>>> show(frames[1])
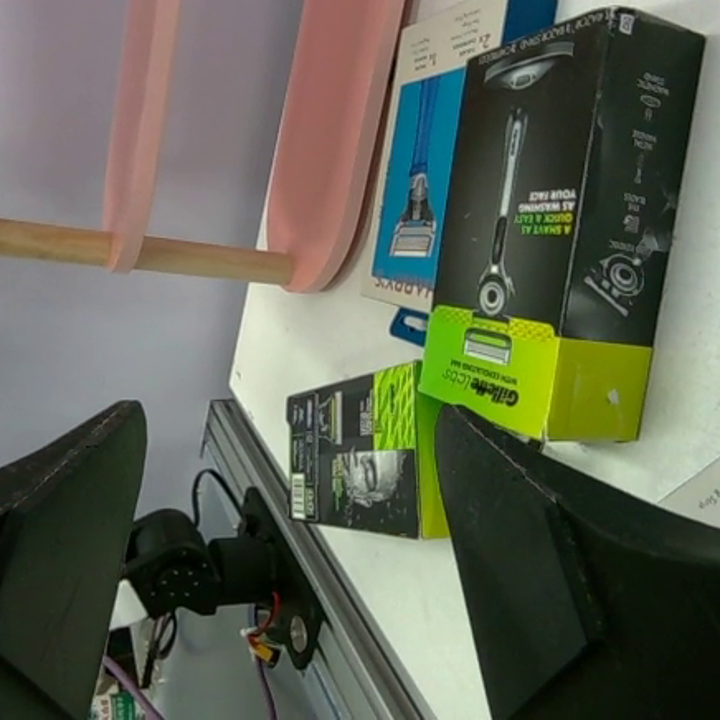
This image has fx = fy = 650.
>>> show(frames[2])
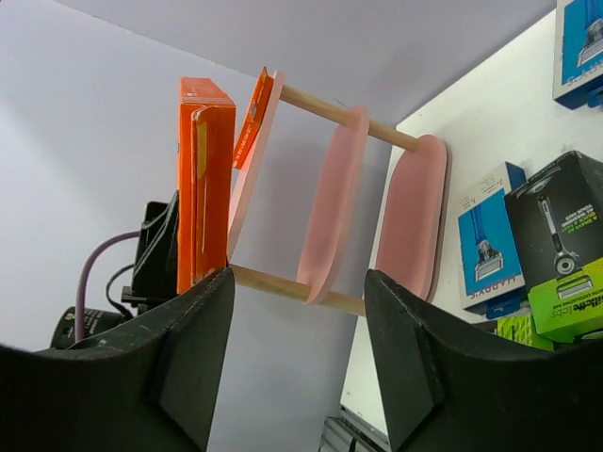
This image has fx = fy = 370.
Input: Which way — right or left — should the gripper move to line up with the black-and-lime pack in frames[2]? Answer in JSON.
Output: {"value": "right"}
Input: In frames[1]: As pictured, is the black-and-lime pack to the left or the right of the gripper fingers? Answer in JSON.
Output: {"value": "right"}
